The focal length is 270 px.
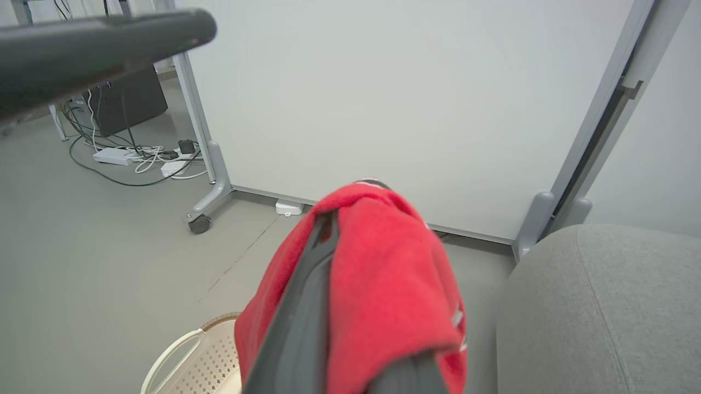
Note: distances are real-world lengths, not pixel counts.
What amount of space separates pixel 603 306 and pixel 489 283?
449 millimetres

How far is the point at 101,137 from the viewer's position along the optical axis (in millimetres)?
1525

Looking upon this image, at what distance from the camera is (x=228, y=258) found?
771 millimetres

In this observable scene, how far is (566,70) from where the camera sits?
48.0 centimetres

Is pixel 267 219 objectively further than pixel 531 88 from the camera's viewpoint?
Yes

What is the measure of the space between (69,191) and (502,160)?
1578 millimetres

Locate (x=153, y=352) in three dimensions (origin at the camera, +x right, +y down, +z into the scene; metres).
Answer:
(-0.417, 0.336, 0.551)

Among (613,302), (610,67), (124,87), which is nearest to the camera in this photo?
(613,302)

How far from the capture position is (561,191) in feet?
1.990

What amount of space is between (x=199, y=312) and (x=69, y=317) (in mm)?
327

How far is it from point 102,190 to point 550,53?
5.014ft

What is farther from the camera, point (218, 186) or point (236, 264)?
point (218, 186)

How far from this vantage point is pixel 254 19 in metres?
0.610

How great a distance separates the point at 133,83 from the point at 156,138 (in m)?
0.446

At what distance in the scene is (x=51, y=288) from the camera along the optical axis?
2.229 ft

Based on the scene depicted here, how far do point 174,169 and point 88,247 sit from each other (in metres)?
0.468

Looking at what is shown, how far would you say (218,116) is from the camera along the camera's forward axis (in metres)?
0.802

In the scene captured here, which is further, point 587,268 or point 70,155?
point 70,155

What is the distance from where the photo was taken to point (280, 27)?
0.601 meters

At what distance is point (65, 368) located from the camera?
51.8 centimetres

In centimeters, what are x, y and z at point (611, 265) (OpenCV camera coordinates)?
(31.6, 8.5, 30.7)

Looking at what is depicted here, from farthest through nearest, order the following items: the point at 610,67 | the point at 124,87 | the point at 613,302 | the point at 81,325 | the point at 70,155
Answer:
the point at 124,87 → the point at 70,155 → the point at 81,325 → the point at 610,67 → the point at 613,302

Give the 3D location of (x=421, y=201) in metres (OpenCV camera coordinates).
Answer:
(0.201, 0.017, 0.736)
